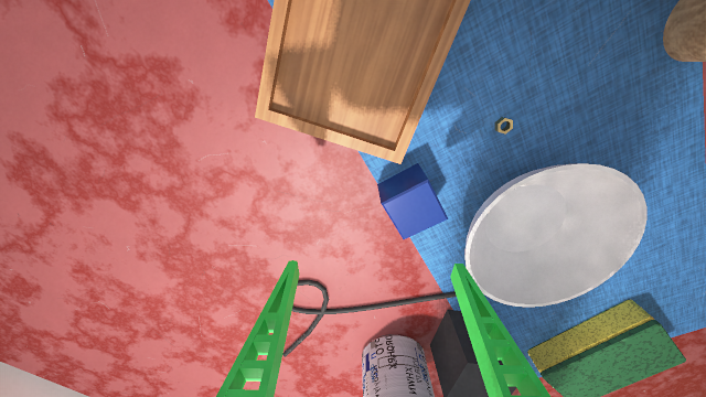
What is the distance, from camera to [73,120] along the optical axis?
0.191 metres

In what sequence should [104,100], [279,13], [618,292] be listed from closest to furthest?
[279,13]
[104,100]
[618,292]

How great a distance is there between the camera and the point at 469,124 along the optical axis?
191 mm

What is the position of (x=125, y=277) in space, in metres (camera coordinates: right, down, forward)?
(-0.209, 0.072, 0.254)

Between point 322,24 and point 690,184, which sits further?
point 690,184

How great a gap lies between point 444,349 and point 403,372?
4.6 centimetres

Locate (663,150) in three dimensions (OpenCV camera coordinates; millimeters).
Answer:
(223, -34, 198)

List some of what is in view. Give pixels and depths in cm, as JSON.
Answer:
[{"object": "bowl", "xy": [554, 234], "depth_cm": 22.5}, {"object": "sponge", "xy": [606, 352], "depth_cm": 25.1}, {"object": "tray", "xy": [355, 68], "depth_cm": 17.3}, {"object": "cube", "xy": [410, 202], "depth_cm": 18.0}, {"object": "nut", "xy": [501, 121], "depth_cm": 18.5}]

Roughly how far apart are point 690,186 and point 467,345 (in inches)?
8.28

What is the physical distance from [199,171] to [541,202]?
0.262m

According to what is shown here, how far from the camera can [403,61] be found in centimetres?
17.1

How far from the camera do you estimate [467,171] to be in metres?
0.206

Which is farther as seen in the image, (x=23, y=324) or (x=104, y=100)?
(x=23, y=324)

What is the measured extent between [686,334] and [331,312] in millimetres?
366

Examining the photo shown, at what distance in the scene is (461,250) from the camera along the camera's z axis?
238mm

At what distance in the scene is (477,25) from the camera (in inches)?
6.51

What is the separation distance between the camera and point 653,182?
0.209 metres

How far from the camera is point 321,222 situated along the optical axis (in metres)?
0.227
